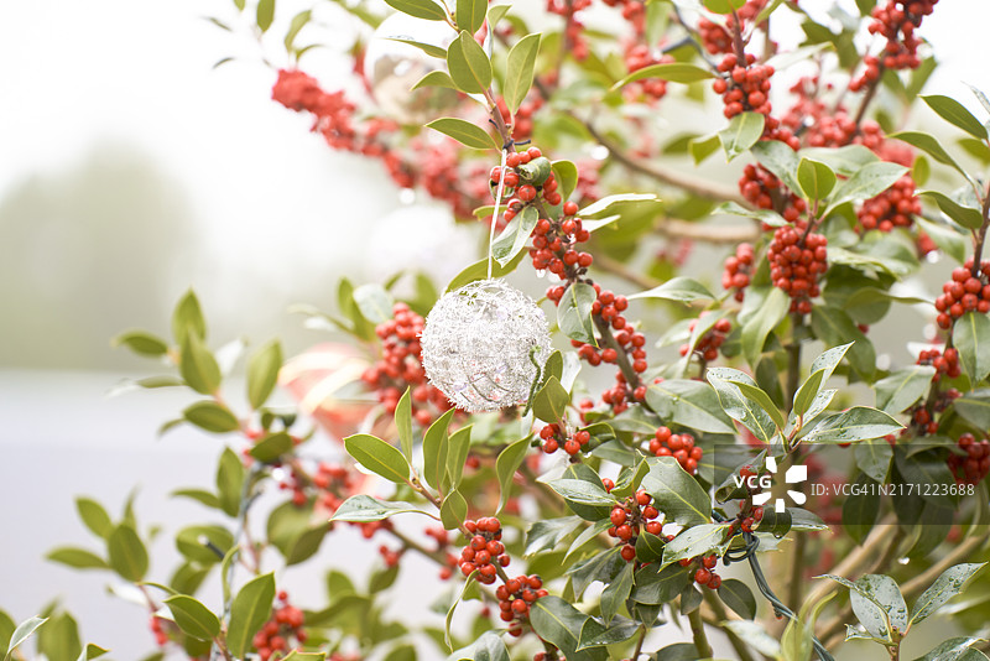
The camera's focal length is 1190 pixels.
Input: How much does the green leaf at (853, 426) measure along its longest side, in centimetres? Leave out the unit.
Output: 5.2
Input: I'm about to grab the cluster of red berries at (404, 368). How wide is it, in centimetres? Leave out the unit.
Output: 4.3
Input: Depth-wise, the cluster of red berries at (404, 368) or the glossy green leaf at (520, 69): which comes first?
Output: glossy green leaf
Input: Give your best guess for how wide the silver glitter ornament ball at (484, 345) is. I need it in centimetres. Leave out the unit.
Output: 7.1
